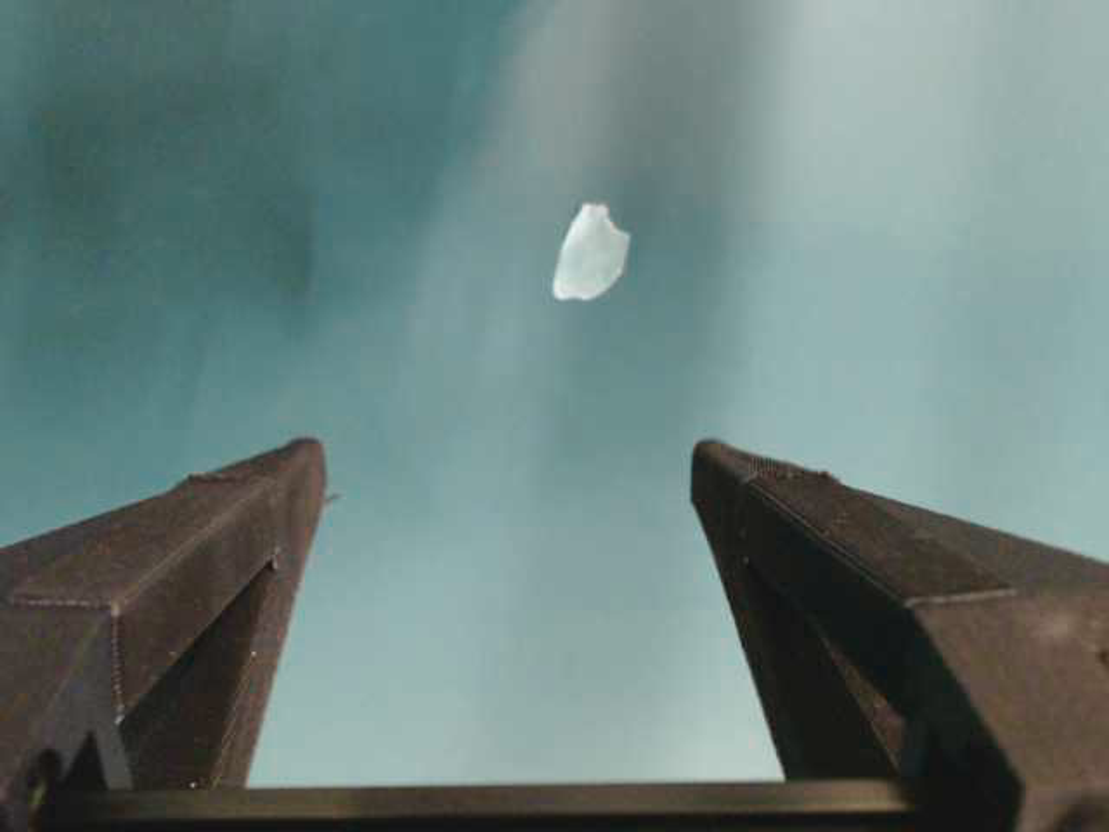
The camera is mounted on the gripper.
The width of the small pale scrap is 0.01m.
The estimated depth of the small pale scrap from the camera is 0.20m.
